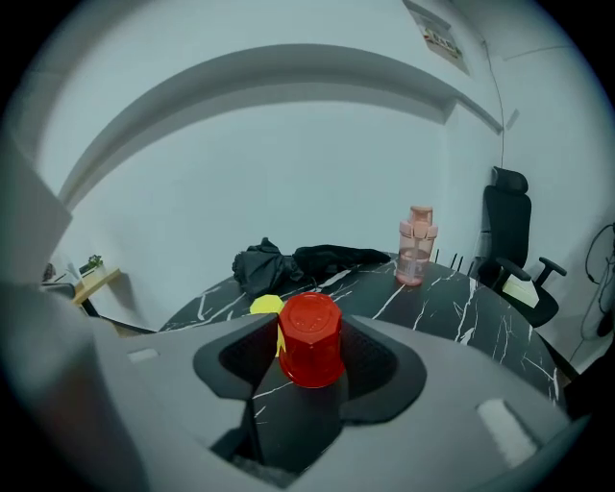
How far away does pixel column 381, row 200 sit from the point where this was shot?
614 mm
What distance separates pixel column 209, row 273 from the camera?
648 mm
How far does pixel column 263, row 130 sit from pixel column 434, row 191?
896 mm
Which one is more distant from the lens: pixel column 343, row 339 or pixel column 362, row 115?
Pixel column 362, row 115
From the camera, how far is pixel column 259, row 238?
616 mm
